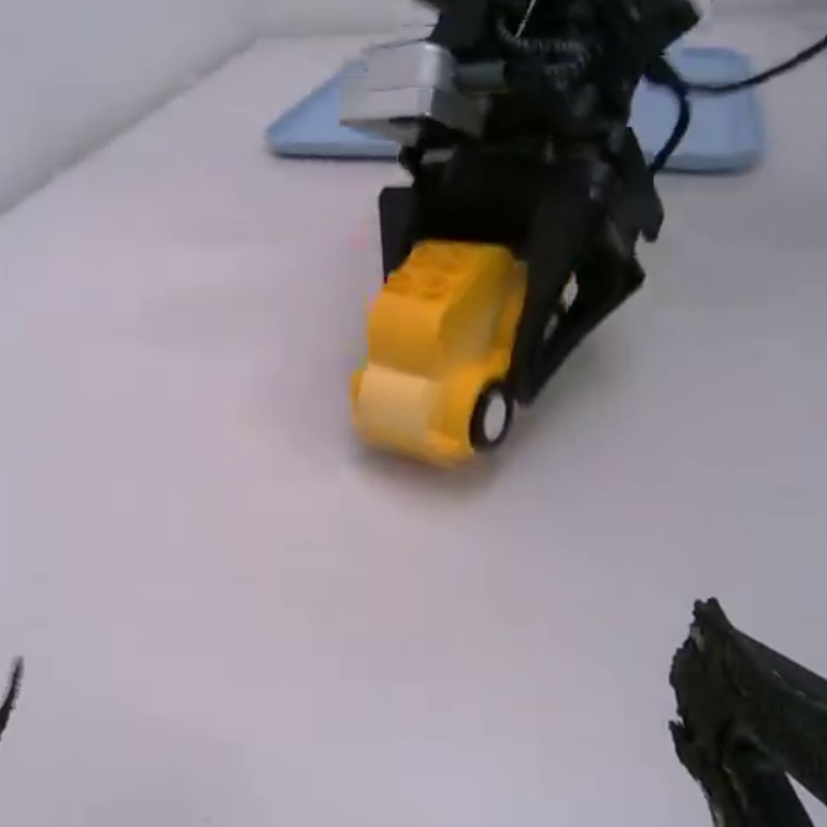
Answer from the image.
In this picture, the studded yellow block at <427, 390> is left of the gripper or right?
Right, that's it.
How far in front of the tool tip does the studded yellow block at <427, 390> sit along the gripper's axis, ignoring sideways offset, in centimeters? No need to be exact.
The studded yellow block at <427, 390>: 16 centimeters.
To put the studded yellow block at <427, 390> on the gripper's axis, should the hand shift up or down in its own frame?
It's down in the gripper's frame.
